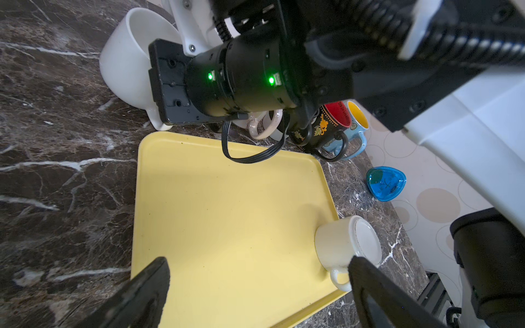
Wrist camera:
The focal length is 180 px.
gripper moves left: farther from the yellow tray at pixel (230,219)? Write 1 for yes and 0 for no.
0
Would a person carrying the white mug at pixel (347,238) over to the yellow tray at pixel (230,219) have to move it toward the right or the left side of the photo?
left
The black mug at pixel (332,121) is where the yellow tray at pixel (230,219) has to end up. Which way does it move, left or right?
right
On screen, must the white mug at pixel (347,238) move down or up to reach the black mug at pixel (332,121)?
up
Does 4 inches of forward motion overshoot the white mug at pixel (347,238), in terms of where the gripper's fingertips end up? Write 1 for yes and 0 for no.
0
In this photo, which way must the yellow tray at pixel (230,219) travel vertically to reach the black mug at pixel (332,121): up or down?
up
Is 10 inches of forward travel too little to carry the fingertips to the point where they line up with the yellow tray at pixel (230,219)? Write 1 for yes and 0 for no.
0
